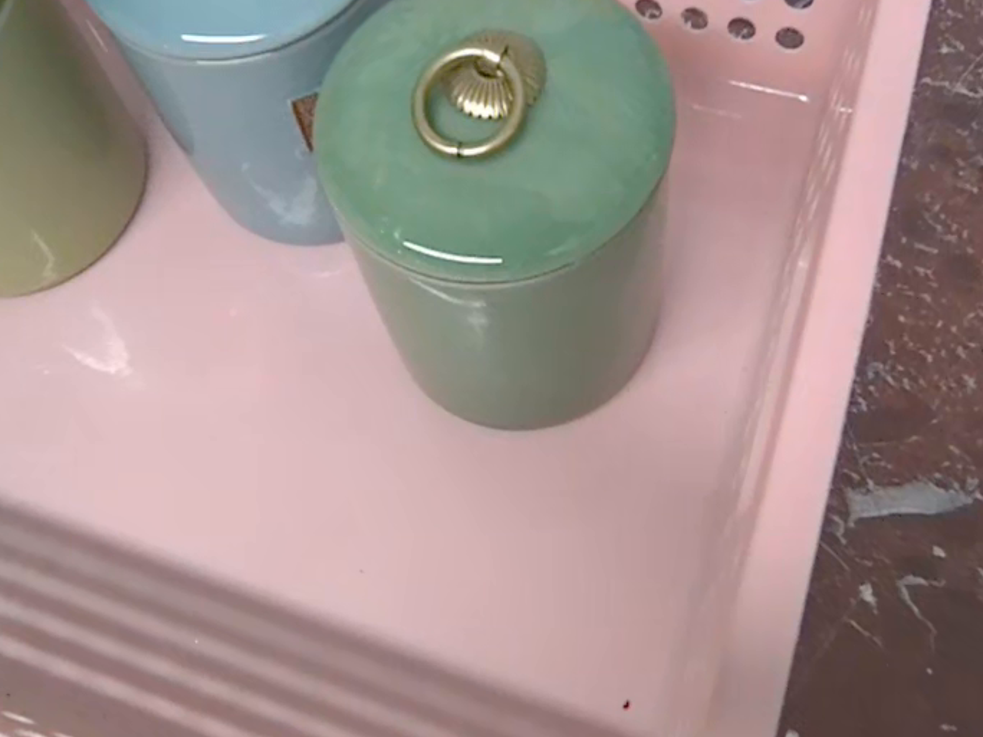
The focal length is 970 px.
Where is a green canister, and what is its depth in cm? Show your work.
Position in the image: (496, 102)
Edges: (321, 180), (661, 211)
Size in pixels = √((661 − 321)² + (211 − 180)²) = 341 px
Real size ≈ 7.2 cm
Depth = focal length × real size / size in pixels = 970 × 7.2 / 341 = 20.5 cm
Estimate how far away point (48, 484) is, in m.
0.28
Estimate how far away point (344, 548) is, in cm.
26.4
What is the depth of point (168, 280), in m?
0.30
